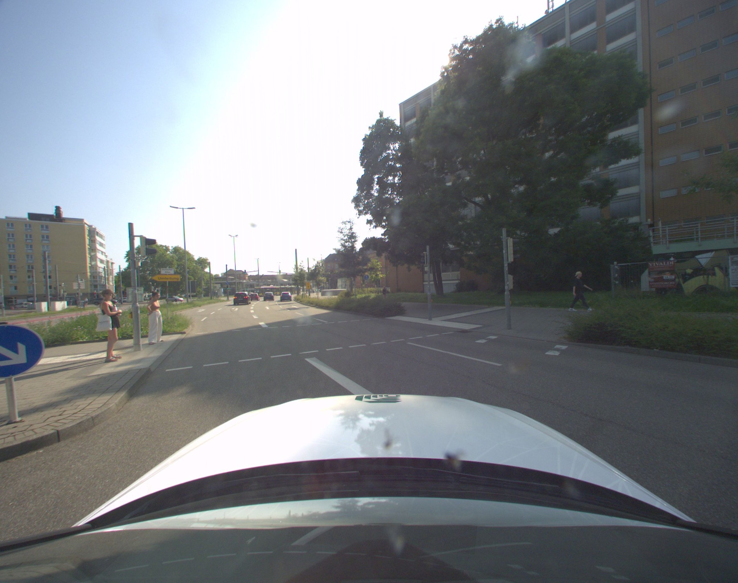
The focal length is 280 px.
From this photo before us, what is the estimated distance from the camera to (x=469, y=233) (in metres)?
17.8

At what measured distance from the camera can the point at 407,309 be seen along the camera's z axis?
60.7 ft

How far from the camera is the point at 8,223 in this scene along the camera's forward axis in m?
71.5

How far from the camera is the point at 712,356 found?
520cm

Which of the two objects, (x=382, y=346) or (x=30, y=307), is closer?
(x=30, y=307)

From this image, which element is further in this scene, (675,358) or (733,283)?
(733,283)

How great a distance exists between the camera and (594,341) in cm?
705

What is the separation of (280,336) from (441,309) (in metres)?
10.6

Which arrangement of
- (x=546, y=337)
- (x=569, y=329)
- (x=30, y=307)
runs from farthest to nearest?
(x=546, y=337) > (x=569, y=329) > (x=30, y=307)

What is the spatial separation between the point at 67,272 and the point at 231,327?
102m

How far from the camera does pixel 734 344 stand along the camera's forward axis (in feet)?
16.6

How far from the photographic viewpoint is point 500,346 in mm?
7123

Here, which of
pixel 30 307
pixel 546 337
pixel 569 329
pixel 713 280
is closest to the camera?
pixel 30 307

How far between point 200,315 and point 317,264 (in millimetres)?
13435

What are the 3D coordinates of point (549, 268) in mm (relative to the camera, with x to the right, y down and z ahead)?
(14249, -1684, 22466)

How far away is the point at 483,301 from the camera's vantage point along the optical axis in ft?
59.8

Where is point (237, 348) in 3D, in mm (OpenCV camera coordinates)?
(-3892, 1637, 7862)

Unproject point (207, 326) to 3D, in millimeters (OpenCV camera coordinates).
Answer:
(-8222, 1762, 13624)

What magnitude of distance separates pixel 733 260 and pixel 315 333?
1656 centimetres

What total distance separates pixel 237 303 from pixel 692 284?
3970cm

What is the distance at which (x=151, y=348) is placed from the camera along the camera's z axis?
7977 mm

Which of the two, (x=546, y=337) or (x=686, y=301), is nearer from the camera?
(x=546, y=337)

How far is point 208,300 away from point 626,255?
51886mm
